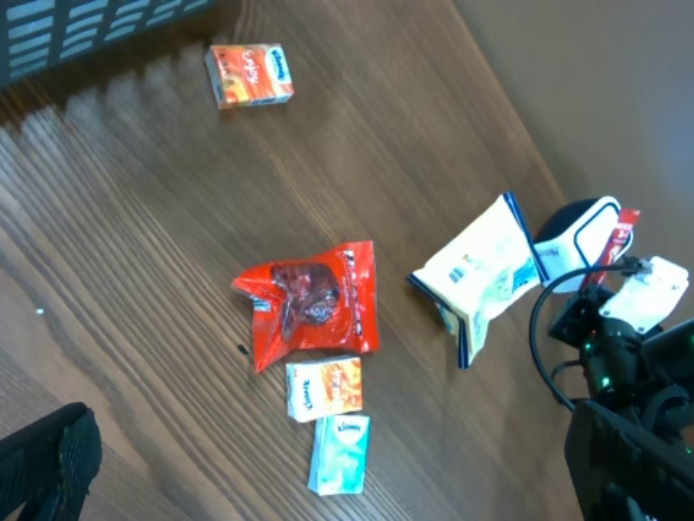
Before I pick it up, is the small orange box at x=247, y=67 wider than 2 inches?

yes

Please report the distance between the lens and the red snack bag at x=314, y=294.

~16.8 inches

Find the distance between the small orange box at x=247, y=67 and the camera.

~17.2 inches

